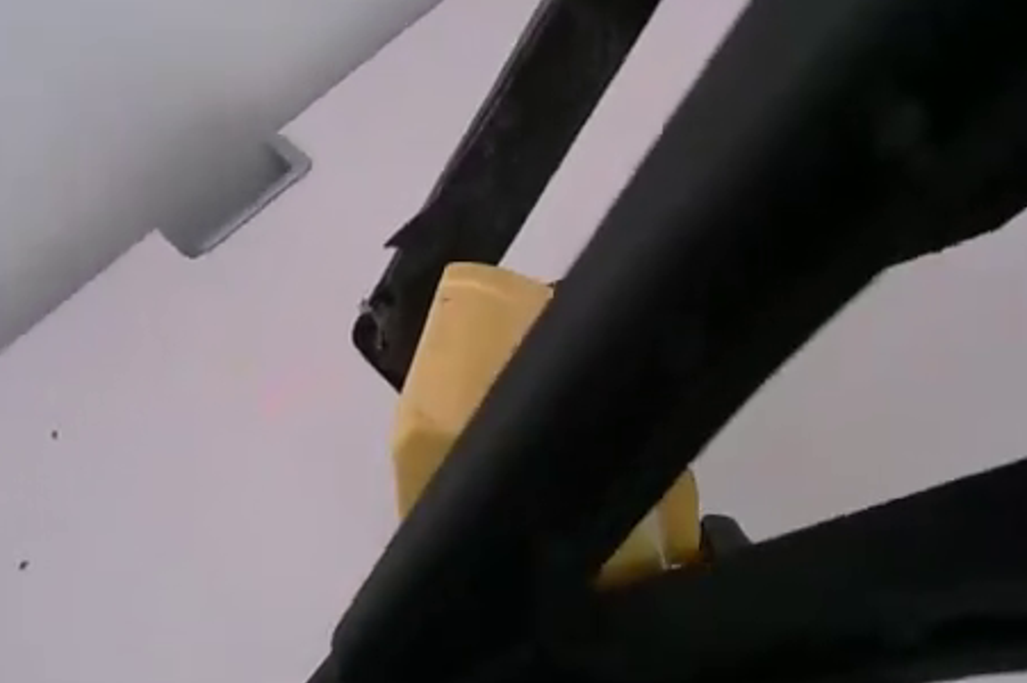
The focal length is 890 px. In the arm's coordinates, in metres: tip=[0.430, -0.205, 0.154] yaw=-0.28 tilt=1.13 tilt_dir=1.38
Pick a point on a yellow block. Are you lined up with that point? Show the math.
Yellow block: pixel (458, 363)
Going straight down, the gripper lands at: (577, 574)
Offset right in the image ~ -0.002 m
Offset up in the image ~ 0.003 m
Image right, in the arm's axes = (cos(yaw), sin(yaw)) = (cos(-0.28), sin(-0.28)) = (0.961, -0.276)
Image up, in the arm's axes = (-sin(yaw), cos(yaw)) = (0.276, 0.961)
Move = offset right * image right + offset up * image up = -0.002 * (0.961, -0.276) + 0.003 * (0.276, 0.961) = (-0.001, 0.003) m
Goal = tip + move = (0.430, -0.205) + (-0.001, 0.003) = (0.429, -0.202) m
Length of the move = sqrt((-0.001)**2 + 0.003**2) = 0.003 m
Lined up (within 0.02 m)? 0.003 < 0.02, so yes
